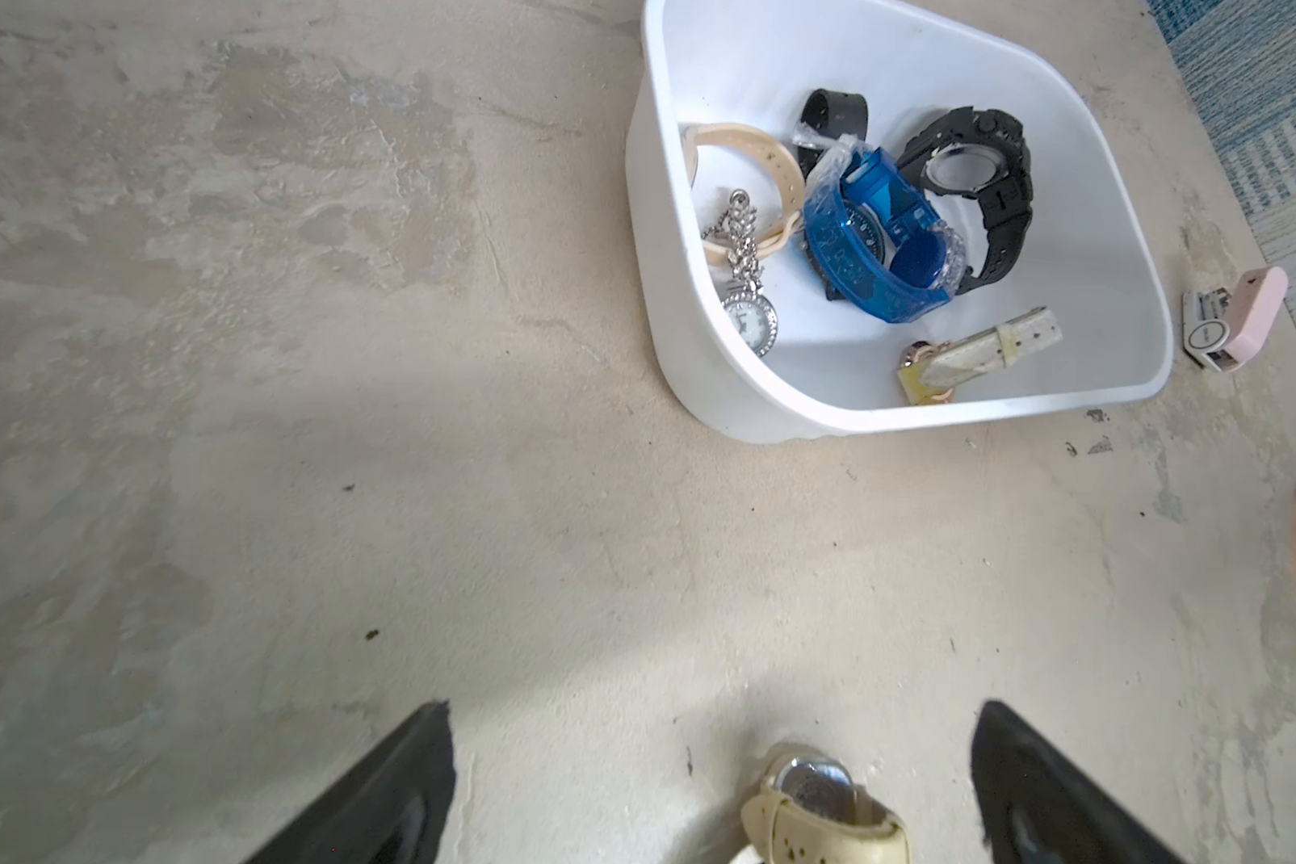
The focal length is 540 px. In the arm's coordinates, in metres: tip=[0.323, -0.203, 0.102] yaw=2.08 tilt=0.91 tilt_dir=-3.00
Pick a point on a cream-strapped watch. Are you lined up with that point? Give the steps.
Cream-strapped watch: pixel (822, 836)
Going straight down, the gripper lands at: (600, 684)
Offset right in the image ≈ 0.049 m
Offset up in the image ≈ -0.032 m
Image right, in the arm's axes = (cos(yaw), sin(yaw)) = (cos(2.08), sin(2.08)) = (-0.487, 0.873)
Image up, in the arm's axes = (-sin(yaw), cos(yaw)) = (-0.873, -0.487)
Move = offset right × image right + offset up × image up = 0.049 × (-0.487, 0.873) + (-0.032) × (-0.873, -0.487) = (0.004, 0.058) m
Target = tip + move = (0.323, -0.203) + (0.004, 0.058) = (0.327, -0.145) m
Distance to move = √(0.004² + 0.058²) = 0.058 m
Lined up (within 0.02 m)? 0.058 ≥ 0.02, so no
